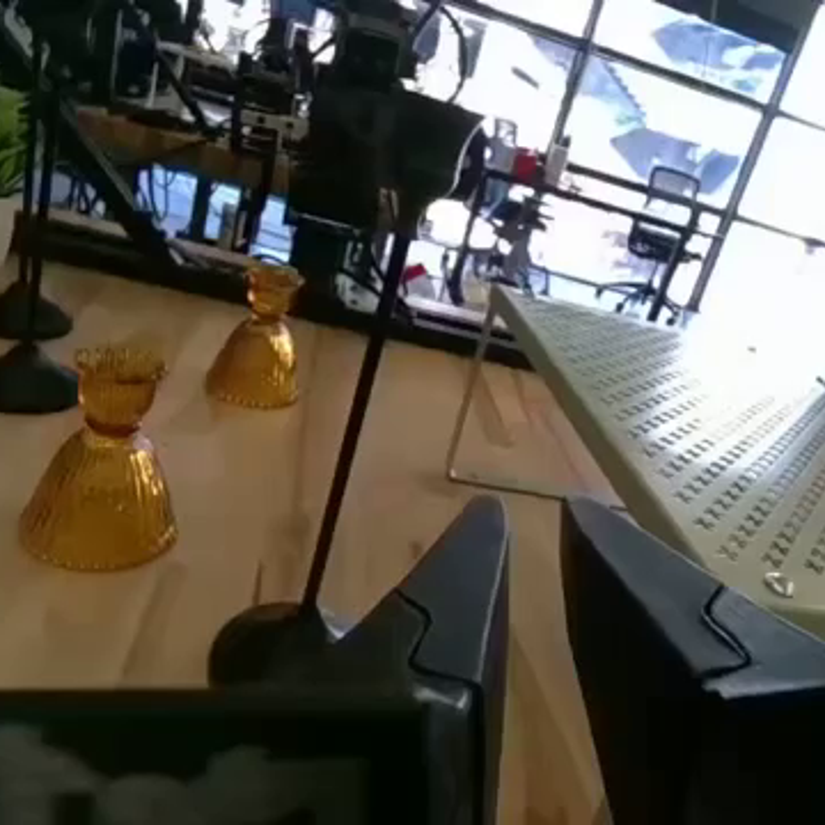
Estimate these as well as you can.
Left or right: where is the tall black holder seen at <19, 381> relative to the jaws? Left, as far as I can tell.
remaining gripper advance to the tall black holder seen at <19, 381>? 12.7 inches more.
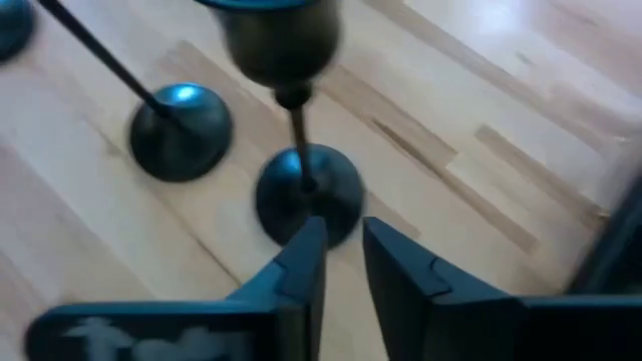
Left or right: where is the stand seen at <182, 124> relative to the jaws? Left, as far as I can tell.
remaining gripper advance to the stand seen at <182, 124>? 4.2 inches more.
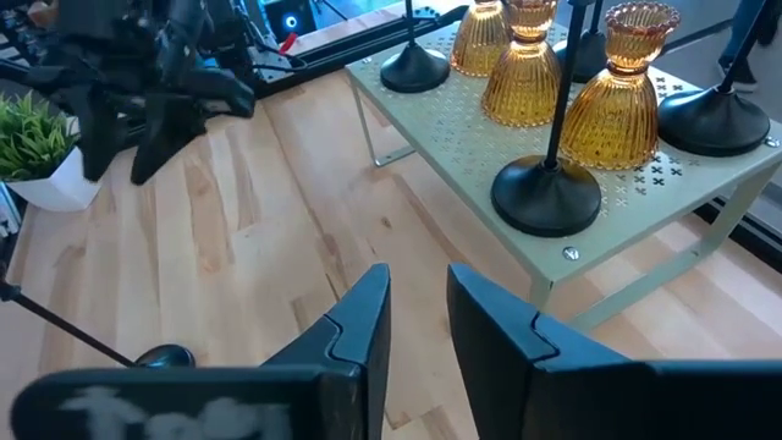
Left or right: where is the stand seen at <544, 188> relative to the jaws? Right, as far as I can tell.
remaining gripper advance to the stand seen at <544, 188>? 5.6 inches more.
